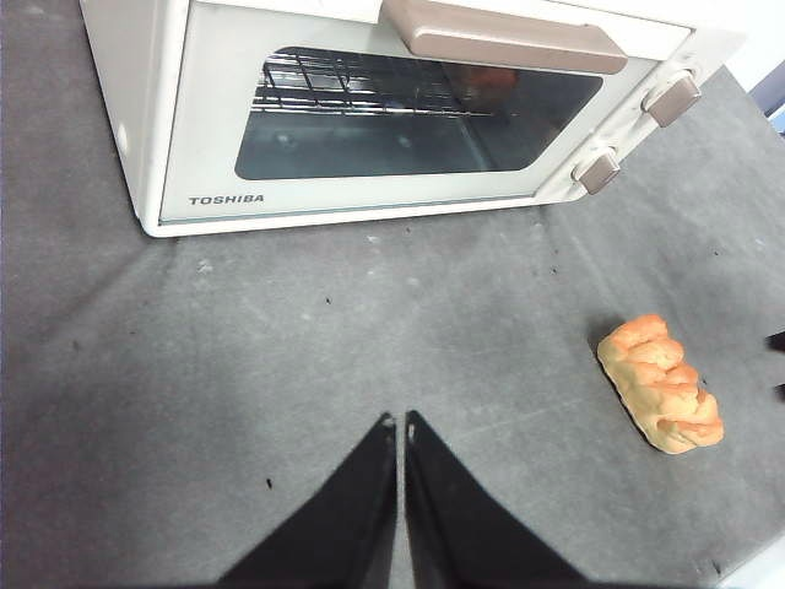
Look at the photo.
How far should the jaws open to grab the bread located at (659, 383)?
2.3 inches
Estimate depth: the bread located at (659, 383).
16.2 inches
